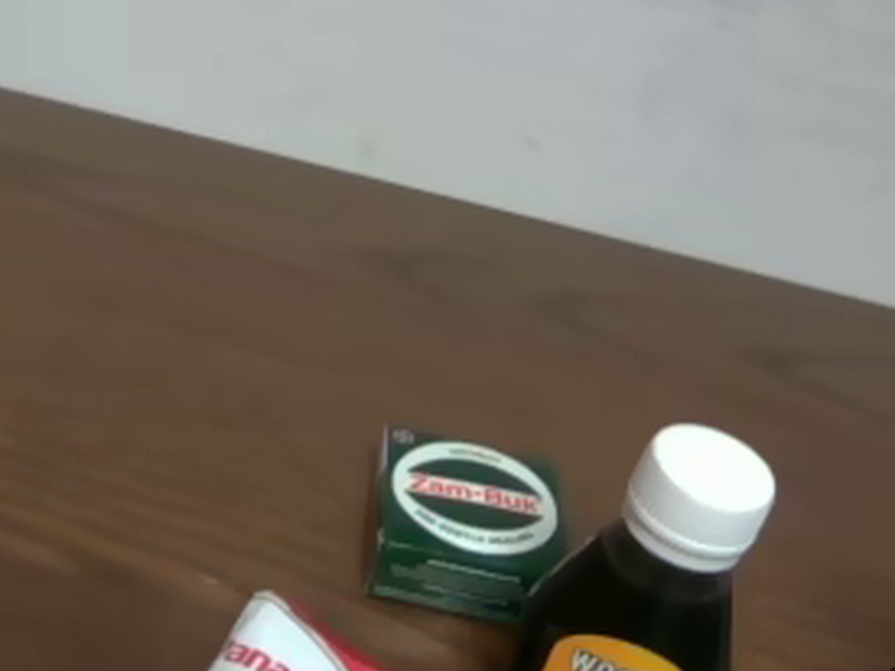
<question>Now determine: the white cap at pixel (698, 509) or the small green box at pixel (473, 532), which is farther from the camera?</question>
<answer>The small green box, it's more distant.</answer>
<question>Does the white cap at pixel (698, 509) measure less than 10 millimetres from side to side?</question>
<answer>No</answer>
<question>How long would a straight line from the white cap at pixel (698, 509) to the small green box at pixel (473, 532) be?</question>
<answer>113 millimetres or so.</answer>
